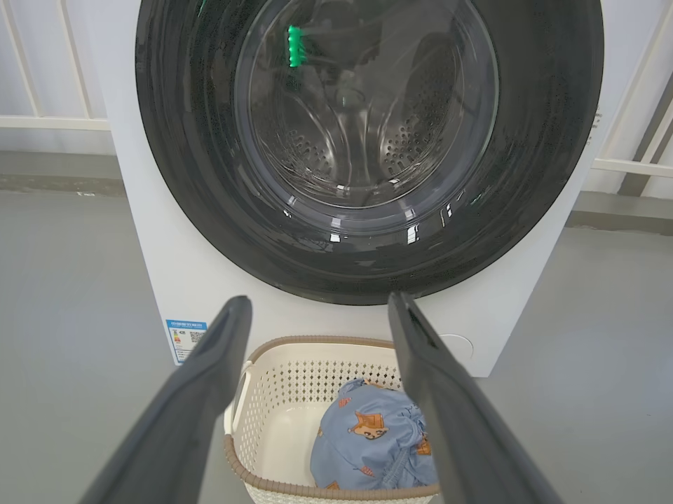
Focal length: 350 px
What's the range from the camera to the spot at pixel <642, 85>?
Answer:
Approximately 116.8 cm
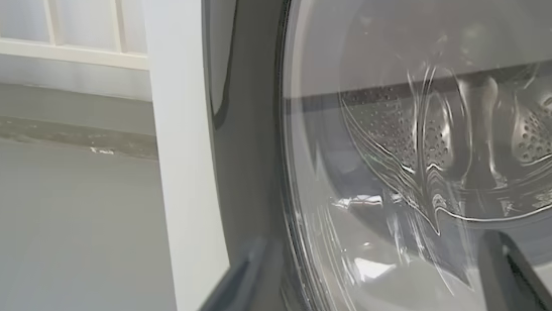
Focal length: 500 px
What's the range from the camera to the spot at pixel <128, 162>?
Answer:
Approximately 138.4 cm
